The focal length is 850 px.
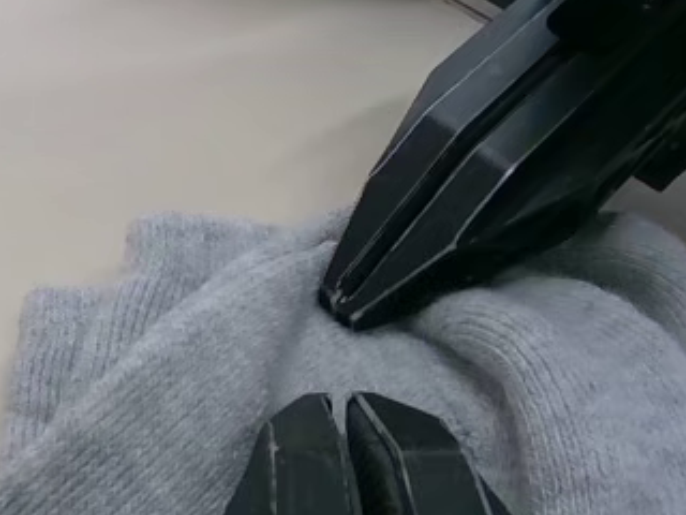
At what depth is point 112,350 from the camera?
117mm

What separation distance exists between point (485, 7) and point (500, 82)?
4.4 cm

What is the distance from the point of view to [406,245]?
0.126 meters

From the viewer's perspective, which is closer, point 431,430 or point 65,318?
point 431,430

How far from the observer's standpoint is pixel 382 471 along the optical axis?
75 mm

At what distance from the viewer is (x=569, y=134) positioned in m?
0.137

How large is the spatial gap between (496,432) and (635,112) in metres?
0.061

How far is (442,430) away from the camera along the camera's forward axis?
81mm

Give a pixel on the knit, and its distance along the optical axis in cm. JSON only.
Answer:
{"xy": [571, 391], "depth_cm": 10.4}

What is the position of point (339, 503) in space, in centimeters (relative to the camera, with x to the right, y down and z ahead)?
(0.0, 2.0, 6.9)

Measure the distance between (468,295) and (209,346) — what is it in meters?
0.040

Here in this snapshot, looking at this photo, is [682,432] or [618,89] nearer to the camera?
[682,432]

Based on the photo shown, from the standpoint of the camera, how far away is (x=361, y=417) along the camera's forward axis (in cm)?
8.4

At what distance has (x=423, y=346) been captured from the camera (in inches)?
4.61

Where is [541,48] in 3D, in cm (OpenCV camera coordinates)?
(3.2, -3.4, 14.7)

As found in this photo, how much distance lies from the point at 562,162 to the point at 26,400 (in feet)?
0.285

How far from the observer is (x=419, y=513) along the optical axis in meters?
0.068
